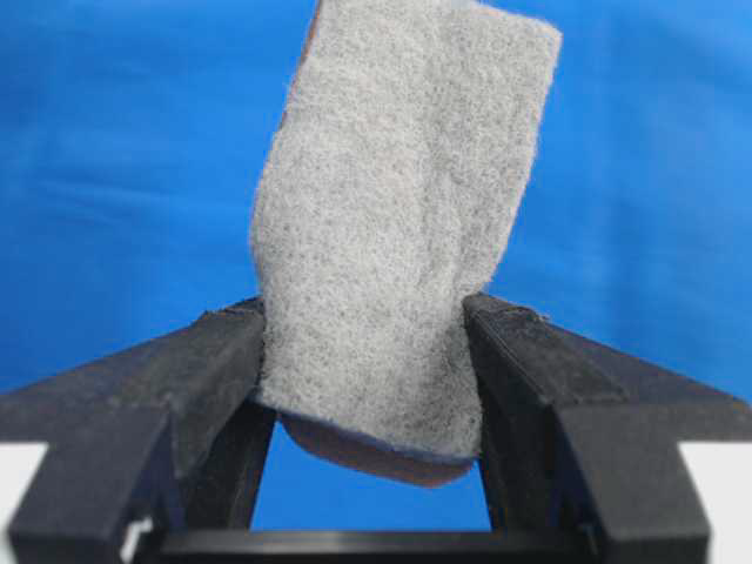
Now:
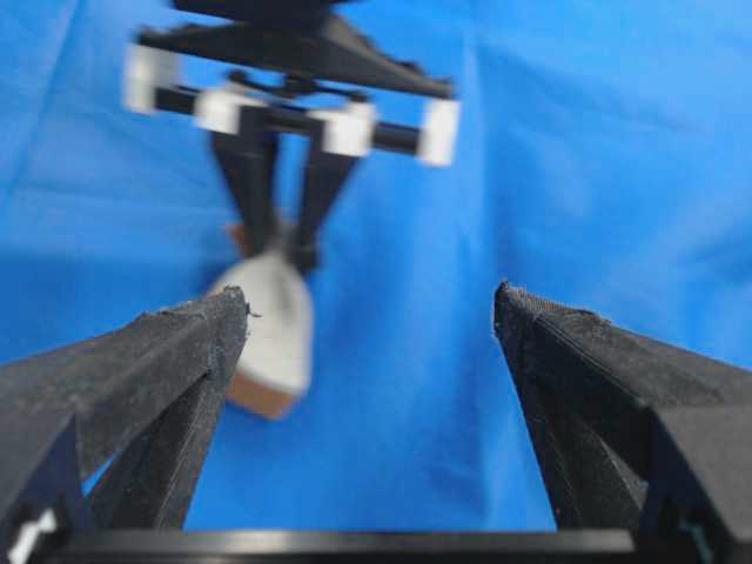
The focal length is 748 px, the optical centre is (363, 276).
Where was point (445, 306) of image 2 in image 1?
hidden
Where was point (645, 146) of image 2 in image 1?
out of view
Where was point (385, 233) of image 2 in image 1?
hidden
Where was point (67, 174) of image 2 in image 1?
[106, 158]
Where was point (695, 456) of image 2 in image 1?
on the gripper
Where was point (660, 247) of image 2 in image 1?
out of view
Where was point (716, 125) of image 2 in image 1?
out of view
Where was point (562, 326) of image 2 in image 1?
on the gripper
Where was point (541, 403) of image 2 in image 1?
on the gripper
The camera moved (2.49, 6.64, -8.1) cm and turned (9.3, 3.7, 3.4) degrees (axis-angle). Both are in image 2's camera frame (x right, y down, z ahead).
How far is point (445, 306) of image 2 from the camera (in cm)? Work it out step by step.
In image 1: hidden, so can't triangulate
Depth ≈ 39.2 cm
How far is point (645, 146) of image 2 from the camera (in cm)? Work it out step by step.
In image 1: out of view, so can't triangulate
Depth ≈ 46.6 cm
